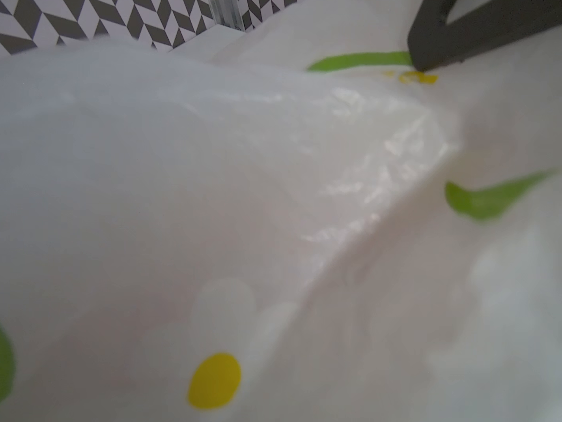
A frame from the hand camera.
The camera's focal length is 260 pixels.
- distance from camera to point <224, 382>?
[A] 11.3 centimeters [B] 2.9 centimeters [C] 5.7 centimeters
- [A]
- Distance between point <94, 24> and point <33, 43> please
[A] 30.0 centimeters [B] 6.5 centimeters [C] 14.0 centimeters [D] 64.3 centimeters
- [B]
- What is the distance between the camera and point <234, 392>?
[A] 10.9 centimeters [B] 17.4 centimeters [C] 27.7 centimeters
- [A]
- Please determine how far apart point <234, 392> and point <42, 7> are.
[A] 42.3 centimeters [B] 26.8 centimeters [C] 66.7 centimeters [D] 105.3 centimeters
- [A]
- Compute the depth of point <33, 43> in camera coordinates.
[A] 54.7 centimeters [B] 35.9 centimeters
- [B]
